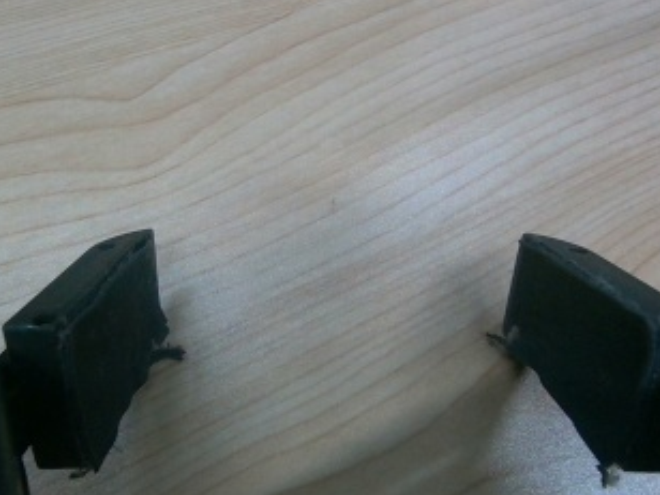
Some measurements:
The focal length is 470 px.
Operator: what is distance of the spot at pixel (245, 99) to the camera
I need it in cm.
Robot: About 13 cm.
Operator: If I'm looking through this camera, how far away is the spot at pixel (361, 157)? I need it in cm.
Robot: Around 12 cm.
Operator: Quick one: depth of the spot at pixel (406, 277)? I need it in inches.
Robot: Roughly 4 in.
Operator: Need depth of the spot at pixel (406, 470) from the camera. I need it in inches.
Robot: 4 in.
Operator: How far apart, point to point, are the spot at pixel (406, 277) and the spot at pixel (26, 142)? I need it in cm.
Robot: They're about 11 cm apart.
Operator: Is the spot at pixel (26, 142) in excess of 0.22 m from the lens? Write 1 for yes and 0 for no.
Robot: 0
